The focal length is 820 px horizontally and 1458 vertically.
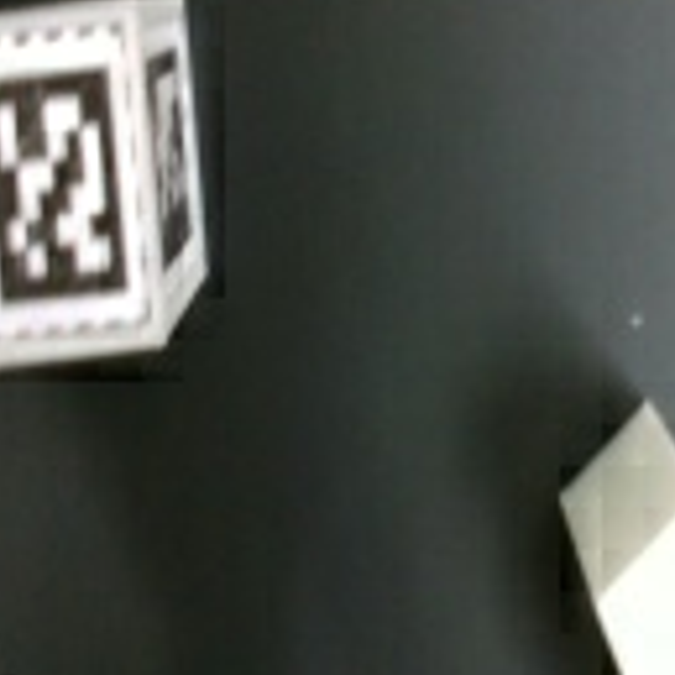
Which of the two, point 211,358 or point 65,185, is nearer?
point 65,185

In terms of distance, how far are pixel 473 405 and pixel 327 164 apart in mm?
39

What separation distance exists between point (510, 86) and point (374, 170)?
27mm

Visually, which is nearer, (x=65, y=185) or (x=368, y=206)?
(x=65, y=185)

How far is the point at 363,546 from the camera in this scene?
0.546ft

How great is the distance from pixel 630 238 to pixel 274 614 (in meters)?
0.082

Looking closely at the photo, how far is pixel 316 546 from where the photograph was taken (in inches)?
6.58

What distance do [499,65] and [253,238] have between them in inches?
1.97

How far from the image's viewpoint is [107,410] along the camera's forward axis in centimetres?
16.6

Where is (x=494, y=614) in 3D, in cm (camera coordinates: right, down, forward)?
(3.2, 3.2, 16.7)

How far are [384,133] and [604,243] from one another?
0.044 meters

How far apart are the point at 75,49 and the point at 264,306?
0.153ft

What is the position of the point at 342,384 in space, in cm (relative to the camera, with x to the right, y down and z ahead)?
(0.1, 0.5, 16.2)

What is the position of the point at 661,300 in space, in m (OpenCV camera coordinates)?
(0.063, -0.004, 0.156)

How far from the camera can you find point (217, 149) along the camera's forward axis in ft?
0.517

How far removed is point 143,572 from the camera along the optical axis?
0.170 m

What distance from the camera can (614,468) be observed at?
0.153 meters

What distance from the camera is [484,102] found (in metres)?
0.153

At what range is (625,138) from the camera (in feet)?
0.499

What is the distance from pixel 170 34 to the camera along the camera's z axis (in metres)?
0.146
